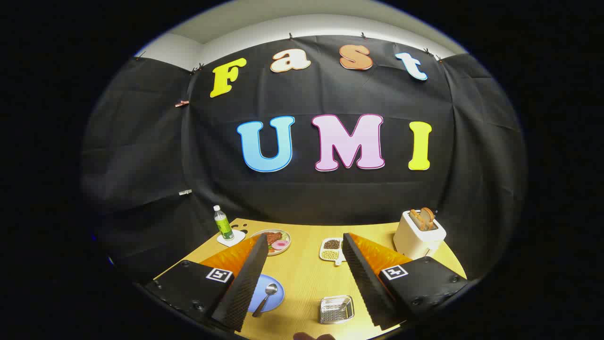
How much distance lies between the white toaster @ (417, 233) and pixel (255, 214), point to point?
Answer:
860 mm
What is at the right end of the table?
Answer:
It is a white toaster with bread in it.
Please compute the straight-line distance between the green-labelled bottle @ (223, 223) and pixel (358, 168).
Answer:
721 mm
Nearer to camera: the green-labelled bottle @ (223, 223), or the white toaster @ (417, 233)?
Answer:
The white toaster
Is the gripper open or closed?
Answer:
The gripper is open.
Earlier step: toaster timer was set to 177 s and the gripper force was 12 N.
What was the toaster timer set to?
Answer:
The toaster timer was set to 177 s.
Say how far pixel (371, 83) is from the wooden table @ (306, 274).
Answer:
1013 mm
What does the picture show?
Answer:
A fisheye view shows a two-fingered gripper over a table with dishes and other items, in front of a black curtain with colourful letters.
